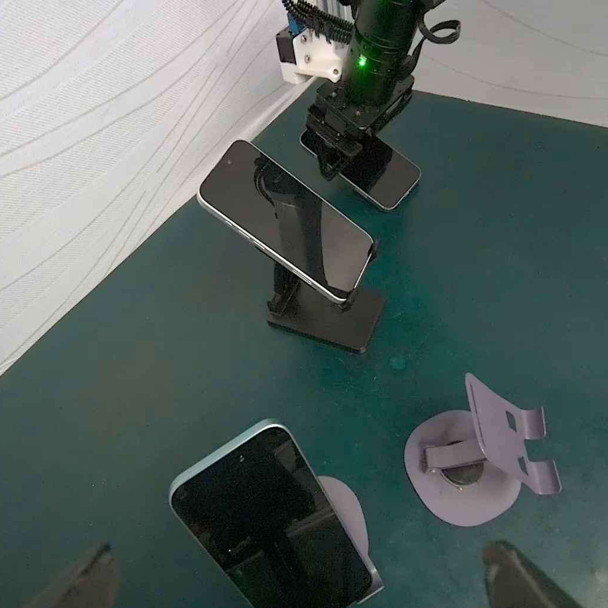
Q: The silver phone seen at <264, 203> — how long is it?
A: 0.15 metres
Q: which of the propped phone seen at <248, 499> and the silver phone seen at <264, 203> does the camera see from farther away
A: the silver phone
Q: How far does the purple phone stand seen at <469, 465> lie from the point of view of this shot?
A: 0.30 metres
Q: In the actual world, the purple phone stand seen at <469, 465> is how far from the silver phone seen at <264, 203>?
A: 0.25 metres
